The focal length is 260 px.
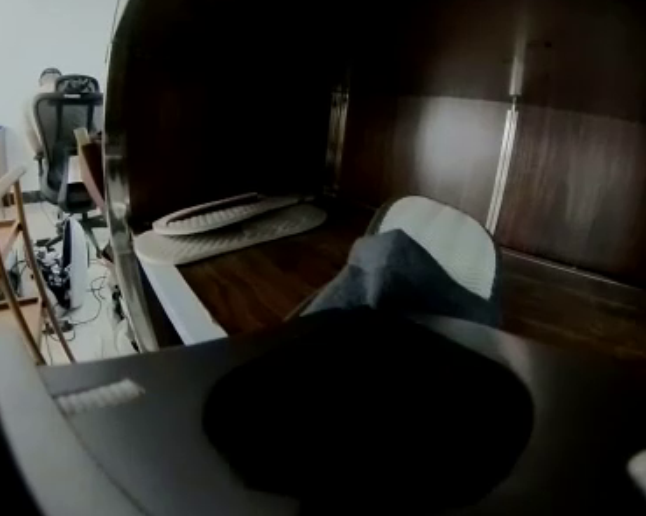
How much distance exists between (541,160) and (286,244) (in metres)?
0.381

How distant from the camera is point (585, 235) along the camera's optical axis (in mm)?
267

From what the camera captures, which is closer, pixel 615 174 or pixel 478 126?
pixel 615 174

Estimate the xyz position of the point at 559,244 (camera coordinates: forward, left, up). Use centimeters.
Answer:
(29.9, -34.4, -0.2)

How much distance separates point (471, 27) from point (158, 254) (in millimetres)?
540

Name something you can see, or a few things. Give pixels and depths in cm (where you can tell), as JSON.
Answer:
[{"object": "slipper", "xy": [431, 244]}, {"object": "shelf", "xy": [594, 324], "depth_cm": 18.9}]

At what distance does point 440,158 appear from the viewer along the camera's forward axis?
0.392 meters

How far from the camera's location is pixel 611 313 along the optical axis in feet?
0.640

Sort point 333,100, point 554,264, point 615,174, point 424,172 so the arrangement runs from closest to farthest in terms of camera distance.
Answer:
point 615,174, point 554,264, point 424,172, point 333,100

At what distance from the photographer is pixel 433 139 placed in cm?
38.9

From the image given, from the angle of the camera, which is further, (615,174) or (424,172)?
(424,172)

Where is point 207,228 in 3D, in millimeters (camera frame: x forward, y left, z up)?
(300, 132, 29)

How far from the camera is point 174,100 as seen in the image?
1.007 feet

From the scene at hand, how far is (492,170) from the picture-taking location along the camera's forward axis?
335mm

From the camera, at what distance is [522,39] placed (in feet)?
0.726

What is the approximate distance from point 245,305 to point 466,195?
360mm

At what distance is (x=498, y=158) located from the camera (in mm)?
322

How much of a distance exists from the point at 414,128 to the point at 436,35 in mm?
176
